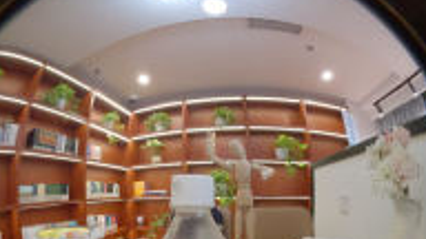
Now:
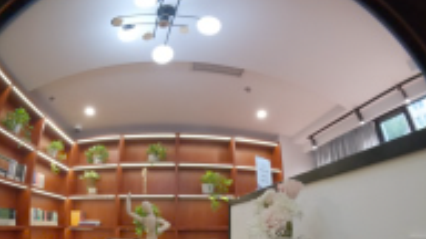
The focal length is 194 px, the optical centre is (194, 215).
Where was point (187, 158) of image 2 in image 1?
[257, 121]
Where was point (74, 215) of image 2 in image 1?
[137, 186]
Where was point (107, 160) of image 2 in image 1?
[170, 127]
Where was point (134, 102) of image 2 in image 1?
[191, 65]
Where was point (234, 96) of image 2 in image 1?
[297, 55]
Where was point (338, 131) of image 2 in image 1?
[398, 101]
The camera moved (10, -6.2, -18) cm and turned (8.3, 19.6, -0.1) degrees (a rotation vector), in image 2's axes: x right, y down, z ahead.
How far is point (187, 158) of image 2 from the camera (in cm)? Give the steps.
Match in image 1: (257, 121)
Lens distortion: too large to triangulate
Depth ≈ 275.6 cm
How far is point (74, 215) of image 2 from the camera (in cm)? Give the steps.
Match in image 1: (137, 186)
Lens distortion: too large to triangulate
Depth ≈ 244.8 cm
